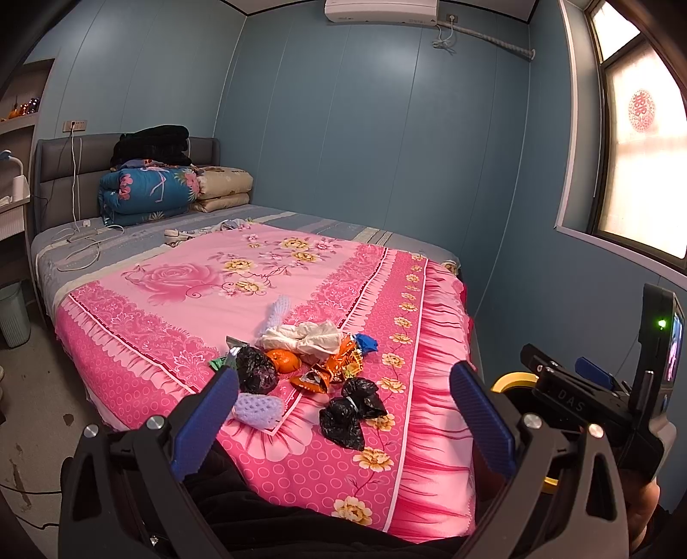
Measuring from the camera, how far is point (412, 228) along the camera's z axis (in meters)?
1.84

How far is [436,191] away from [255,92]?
1865 millimetres

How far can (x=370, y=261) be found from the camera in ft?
3.55

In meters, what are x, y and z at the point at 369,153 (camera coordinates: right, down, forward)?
(0.195, -1.021, 1.755)

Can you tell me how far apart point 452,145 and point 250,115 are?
1.77m

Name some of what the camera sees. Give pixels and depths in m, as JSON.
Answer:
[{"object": "pink floral bedspread", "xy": [180, 275], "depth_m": 0.732}]

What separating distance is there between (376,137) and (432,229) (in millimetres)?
795

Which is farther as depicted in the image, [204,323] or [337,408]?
[204,323]

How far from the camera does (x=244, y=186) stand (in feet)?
6.54

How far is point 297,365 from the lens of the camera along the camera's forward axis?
0.46 m

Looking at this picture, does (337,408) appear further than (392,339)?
No

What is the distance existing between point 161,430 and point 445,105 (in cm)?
209.0

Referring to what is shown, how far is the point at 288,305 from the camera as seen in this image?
62.5cm

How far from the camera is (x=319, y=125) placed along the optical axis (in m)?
1.79

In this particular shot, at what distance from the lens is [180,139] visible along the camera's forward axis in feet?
4.20

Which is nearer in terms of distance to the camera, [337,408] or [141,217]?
[337,408]

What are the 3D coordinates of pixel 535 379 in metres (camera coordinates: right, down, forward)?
(0.395, 0.179, 0.417)

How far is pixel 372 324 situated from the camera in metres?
0.66
